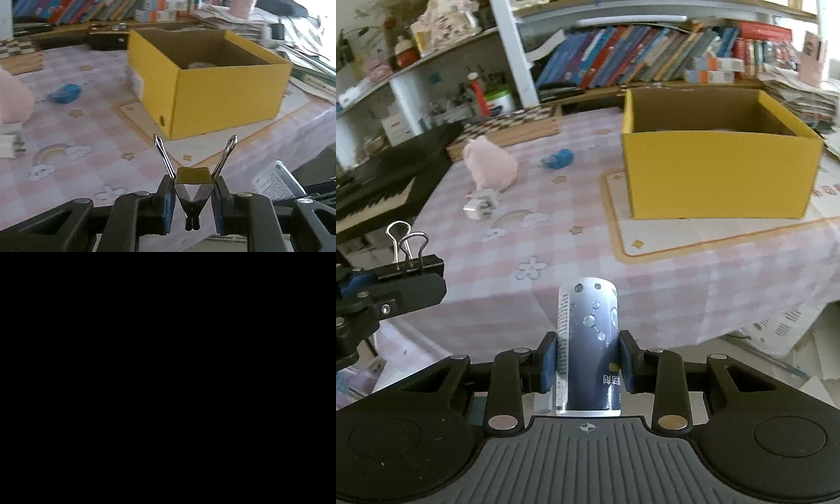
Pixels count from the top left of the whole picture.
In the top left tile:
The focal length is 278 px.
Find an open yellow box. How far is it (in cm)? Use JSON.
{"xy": [220, 89], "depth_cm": 41.7}
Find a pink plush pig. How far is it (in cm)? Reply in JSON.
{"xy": [4, 94], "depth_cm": 34.7}
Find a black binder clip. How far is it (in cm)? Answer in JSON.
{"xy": [193, 196], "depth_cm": 12.7}
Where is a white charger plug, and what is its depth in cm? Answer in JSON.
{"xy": [7, 146], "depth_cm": 31.6}
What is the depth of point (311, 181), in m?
1.240
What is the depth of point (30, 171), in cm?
31.8
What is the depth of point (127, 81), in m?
0.563
